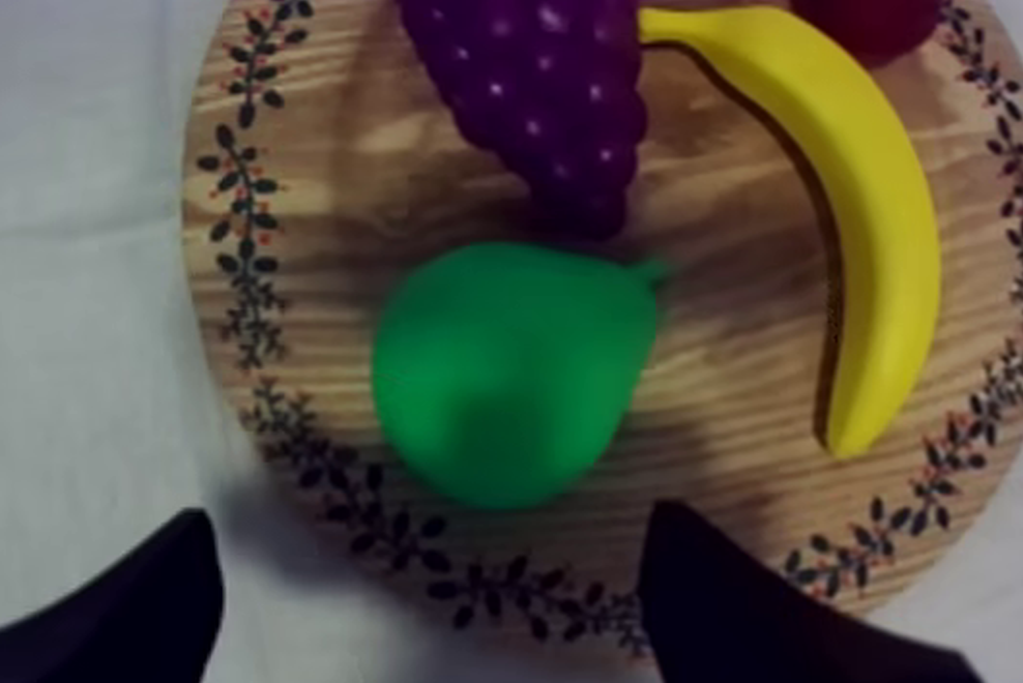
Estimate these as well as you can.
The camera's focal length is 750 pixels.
Checking: how far is the grapes at x=532, y=88 from the pear at x=511, y=370? (in mm) No need to be exact. Digits only.
74

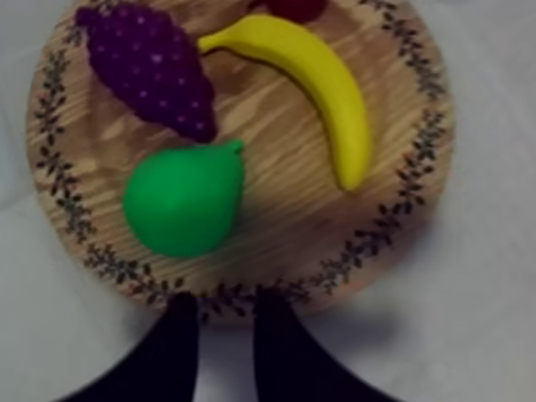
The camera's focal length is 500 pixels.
Checking: how far is the pear at x=182, y=199 from the grapes at x=150, y=67? (in mm) No need to be exact. Digits only.
89

